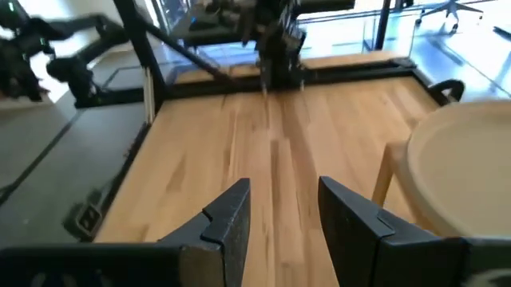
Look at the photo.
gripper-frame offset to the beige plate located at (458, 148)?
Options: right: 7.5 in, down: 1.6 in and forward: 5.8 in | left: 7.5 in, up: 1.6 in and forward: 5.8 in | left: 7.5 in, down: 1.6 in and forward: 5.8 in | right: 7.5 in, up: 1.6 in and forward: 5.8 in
right: 7.5 in, down: 1.6 in and forward: 5.8 in
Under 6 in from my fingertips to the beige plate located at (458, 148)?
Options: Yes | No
No
